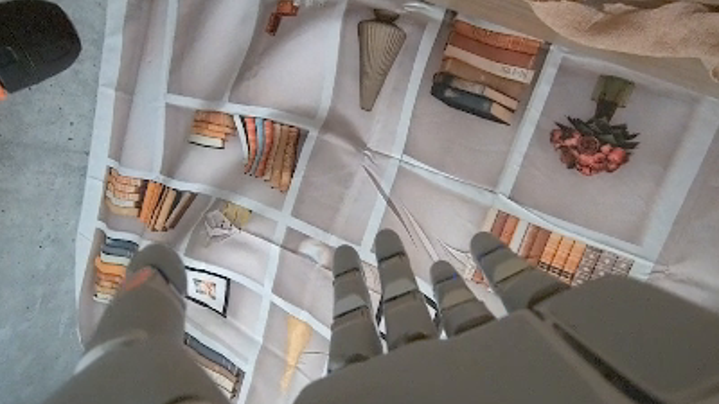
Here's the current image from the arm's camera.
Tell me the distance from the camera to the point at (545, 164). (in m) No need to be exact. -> 0.55 meters.
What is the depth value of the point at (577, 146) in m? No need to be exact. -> 0.54 meters.
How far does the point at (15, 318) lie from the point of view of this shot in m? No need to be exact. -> 0.96 meters.
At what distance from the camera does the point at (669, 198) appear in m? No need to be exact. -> 0.50 meters.
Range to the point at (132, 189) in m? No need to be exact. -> 0.87 meters.
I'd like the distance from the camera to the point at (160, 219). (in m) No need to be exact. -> 0.84 meters.
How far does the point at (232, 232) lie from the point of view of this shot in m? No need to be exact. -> 0.72 meters.
